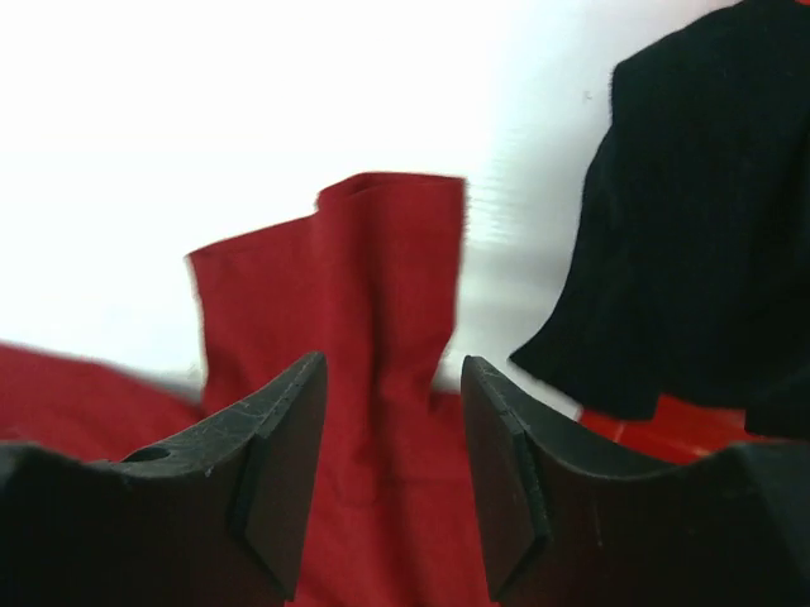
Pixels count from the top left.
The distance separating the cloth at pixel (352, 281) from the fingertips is 10.0 cm.
